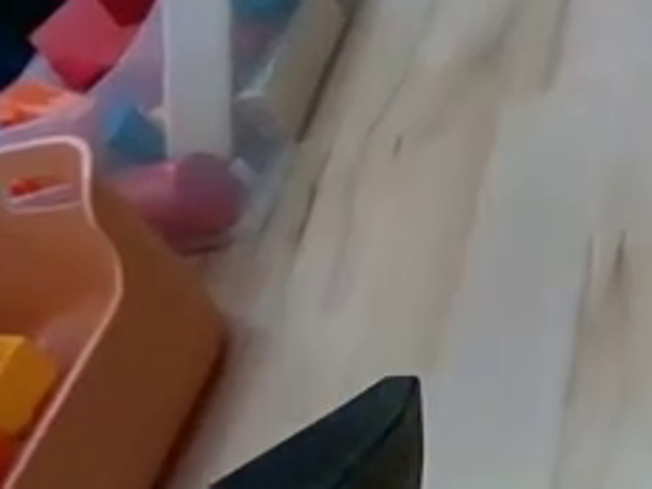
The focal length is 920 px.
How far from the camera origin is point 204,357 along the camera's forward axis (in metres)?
0.32

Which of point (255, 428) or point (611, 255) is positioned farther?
point (255, 428)

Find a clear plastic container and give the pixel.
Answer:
(218, 1)

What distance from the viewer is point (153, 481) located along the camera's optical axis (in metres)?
0.31

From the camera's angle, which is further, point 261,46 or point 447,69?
point 261,46

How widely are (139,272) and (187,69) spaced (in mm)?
104

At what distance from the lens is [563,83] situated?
0.31 meters

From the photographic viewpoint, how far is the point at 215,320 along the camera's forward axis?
330 millimetres

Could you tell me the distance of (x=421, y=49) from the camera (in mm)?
382

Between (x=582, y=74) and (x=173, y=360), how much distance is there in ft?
0.54

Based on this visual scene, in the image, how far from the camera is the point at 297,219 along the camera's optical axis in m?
0.36

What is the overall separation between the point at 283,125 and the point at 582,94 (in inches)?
5.28

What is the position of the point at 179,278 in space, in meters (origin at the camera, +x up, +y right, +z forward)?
(-0.011, -0.045, 0.318)

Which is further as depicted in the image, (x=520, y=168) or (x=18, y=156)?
(x=18, y=156)

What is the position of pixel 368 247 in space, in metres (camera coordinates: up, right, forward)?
(-0.001, 0.016, 0.323)

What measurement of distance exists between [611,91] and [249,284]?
0.490 ft

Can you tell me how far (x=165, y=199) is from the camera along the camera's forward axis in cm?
37.1

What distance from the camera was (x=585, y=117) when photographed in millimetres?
295
